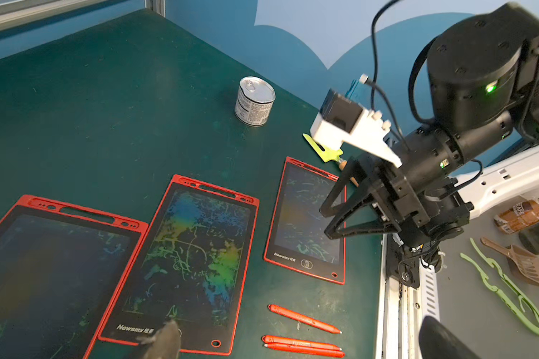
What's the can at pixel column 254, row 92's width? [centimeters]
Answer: 7.0 cm
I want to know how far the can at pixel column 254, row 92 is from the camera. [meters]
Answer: 0.476 m
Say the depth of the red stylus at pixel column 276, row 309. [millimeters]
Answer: 336 mm
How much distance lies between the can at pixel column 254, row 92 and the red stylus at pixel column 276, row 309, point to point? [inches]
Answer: 14.4 in
